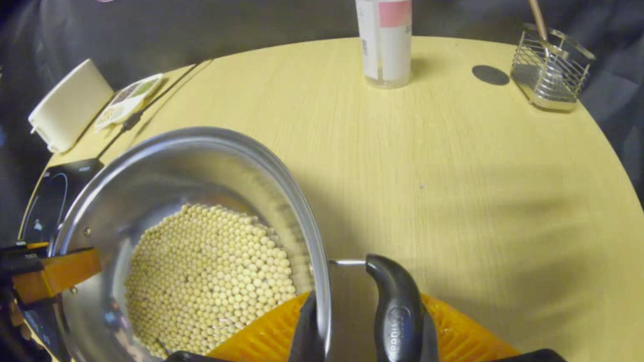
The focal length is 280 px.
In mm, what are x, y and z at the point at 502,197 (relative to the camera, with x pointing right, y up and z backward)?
(152, -15, -192)

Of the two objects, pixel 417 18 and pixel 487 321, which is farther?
pixel 417 18

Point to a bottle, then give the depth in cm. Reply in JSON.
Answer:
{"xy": [384, 30], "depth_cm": 24.0}

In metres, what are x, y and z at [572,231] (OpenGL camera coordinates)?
(0.215, -0.048, -0.155)

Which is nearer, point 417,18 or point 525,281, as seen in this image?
point 525,281

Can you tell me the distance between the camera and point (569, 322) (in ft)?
0.366

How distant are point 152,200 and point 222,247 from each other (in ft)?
0.294

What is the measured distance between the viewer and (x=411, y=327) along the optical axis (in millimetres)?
92

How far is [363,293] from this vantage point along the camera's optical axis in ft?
0.558

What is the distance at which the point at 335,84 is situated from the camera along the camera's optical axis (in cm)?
32.1

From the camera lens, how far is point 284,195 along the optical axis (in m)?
0.154

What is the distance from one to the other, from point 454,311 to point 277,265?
12.6cm

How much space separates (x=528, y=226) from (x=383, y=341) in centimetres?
16.8

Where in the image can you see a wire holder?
(550, 72)

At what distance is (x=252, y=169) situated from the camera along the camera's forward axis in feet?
0.579

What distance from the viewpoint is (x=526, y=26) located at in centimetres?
22.8

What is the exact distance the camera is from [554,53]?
0.629 ft

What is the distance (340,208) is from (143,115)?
0.391 meters

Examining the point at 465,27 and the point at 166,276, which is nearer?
the point at 166,276
